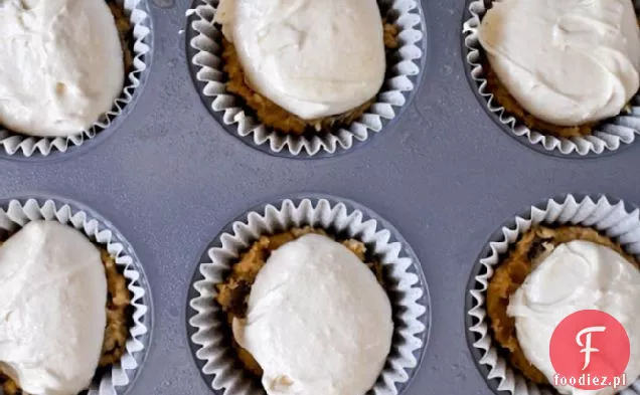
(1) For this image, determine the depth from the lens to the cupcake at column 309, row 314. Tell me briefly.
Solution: 0.298 m, roughly.
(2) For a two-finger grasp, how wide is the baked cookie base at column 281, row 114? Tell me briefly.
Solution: Just about 0.043 m.
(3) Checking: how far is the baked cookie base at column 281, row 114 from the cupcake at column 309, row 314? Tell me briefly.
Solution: Close to 0.061 m.
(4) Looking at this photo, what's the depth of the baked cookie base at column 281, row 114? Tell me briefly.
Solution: About 0.314 m from the camera.
